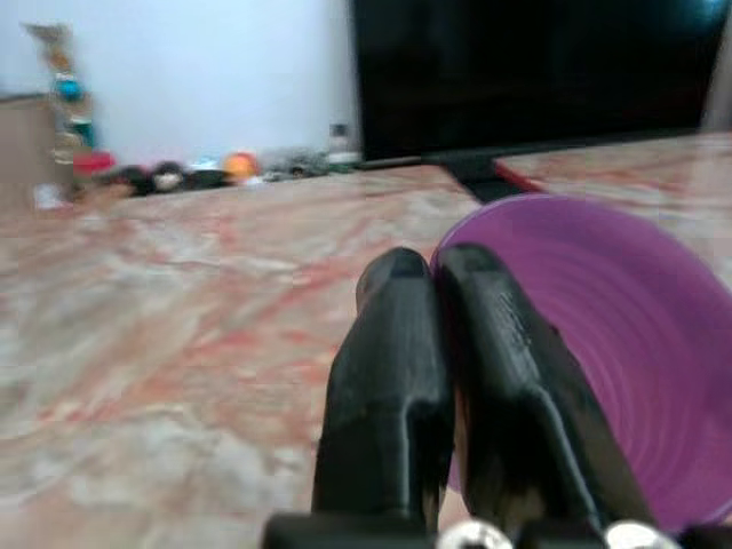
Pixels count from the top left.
<question>which is nearer, the spot at (224, 524) or the spot at (304, 262)
Tell me briefly.</question>
<answer>The spot at (224, 524) is closer to the camera.</answer>
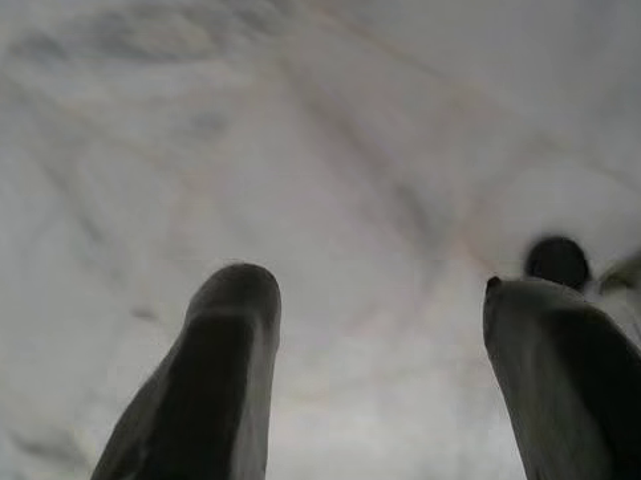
<question>which is nearer, the spot at (167, 147) or the spot at (572, 264)
Tell me briefly.</question>
<answer>The spot at (572, 264) is closer to the camera.</answer>
